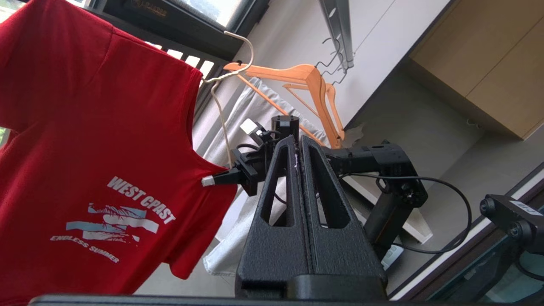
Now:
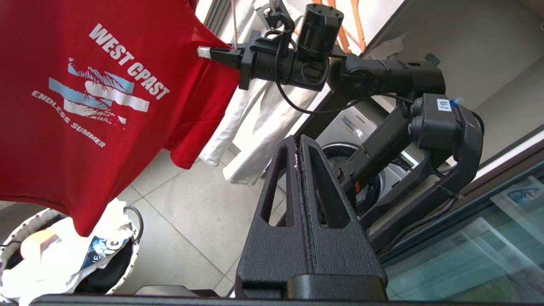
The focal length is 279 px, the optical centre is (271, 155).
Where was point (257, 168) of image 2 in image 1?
hidden
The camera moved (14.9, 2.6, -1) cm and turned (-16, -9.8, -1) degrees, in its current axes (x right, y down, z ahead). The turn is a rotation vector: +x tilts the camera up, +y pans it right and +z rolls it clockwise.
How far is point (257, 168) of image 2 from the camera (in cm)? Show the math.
Same point in image 1: hidden, so can't triangulate
Depth ≈ 121.5 cm
